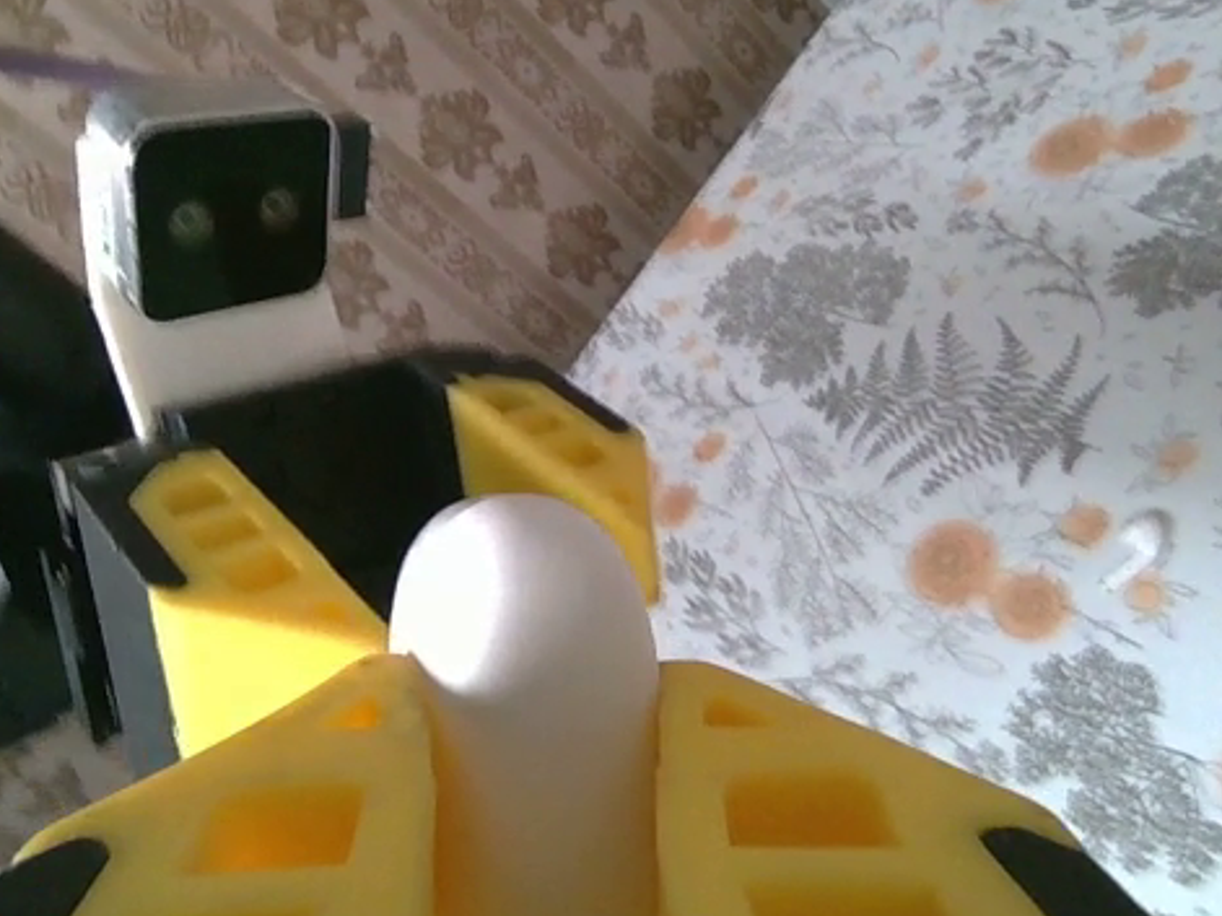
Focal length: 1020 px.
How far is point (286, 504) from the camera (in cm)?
20.9
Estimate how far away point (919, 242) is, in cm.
56.9
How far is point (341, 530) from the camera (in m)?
0.217
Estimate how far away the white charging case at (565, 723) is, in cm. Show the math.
Actual span ≈ 1.8 cm
Endpoints: (434, 723), (655, 723)
Span in pixels = 655 - 434 = 221 px
Distance from the camera = focal length * actual span / span in pixels = 1020 * 1.8 / 221 = 8.3 cm
